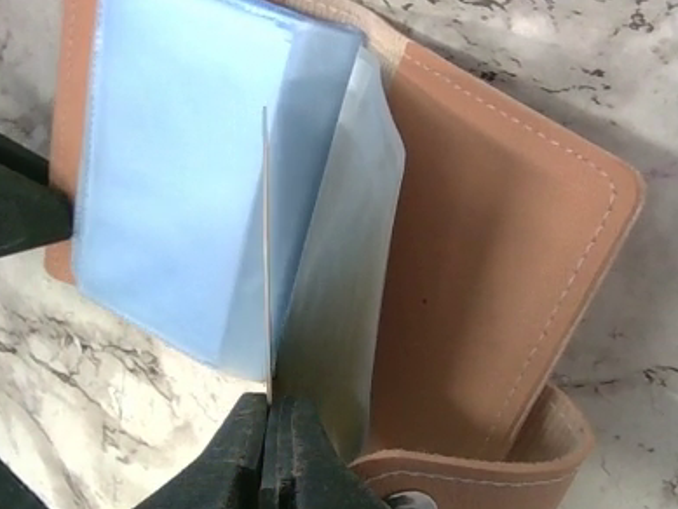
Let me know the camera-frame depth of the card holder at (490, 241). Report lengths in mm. ~147 millimeters
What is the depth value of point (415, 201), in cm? ~15.8 centimeters
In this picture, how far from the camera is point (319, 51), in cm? ~16.4 centimeters
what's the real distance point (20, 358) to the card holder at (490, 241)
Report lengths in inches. ~9.2 inches
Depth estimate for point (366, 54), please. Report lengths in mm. ~165 millimeters
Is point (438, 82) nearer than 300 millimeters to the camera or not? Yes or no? yes
